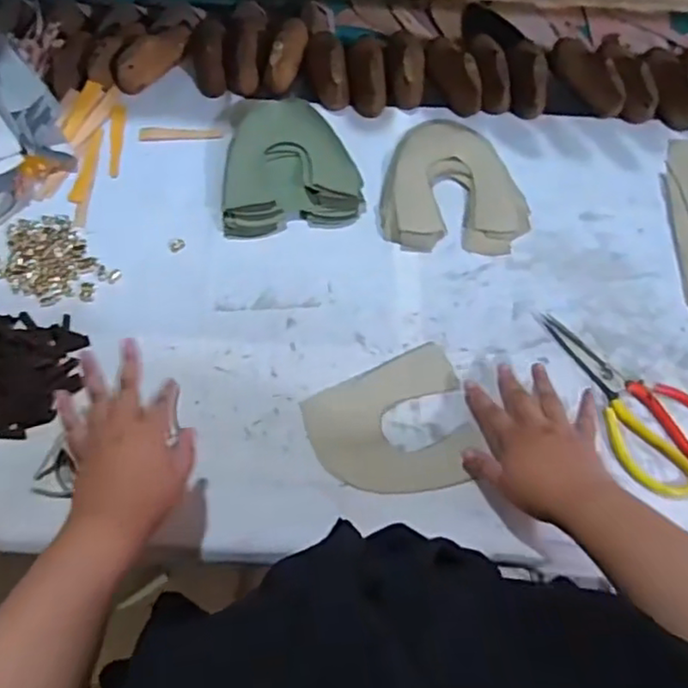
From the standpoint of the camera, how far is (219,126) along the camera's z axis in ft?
2.720

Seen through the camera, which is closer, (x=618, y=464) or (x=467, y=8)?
(x=618, y=464)

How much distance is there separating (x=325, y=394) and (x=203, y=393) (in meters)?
0.132

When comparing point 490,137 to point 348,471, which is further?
point 490,137

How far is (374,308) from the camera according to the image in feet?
2.451

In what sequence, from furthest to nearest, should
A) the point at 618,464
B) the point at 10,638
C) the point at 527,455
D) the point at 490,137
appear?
1. the point at 490,137
2. the point at 618,464
3. the point at 527,455
4. the point at 10,638

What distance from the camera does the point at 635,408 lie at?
721 millimetres

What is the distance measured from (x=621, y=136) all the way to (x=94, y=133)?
70.8 cm

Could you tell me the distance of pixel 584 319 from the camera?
762mm

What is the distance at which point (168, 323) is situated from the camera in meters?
0.718

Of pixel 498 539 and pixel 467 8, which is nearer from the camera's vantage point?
pixel 498 539

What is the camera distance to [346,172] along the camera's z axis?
78.1 cm

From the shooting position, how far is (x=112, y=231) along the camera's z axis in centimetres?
76.2

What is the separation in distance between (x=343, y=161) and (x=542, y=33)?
0.593 metres

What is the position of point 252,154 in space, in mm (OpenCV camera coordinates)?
(-116, -239, 778)

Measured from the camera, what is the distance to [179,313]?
0.726 meters

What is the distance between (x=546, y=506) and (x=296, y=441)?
0.793 ft

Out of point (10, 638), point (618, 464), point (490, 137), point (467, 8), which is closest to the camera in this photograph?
point (10, 638)

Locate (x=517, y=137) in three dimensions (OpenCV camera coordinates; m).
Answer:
(0.226, -0.274, 0.851)

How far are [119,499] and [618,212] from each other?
2.185ft

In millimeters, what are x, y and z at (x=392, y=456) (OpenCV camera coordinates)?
(46, 111, 681)

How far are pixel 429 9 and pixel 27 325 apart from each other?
0.877 metres

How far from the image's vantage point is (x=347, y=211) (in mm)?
781
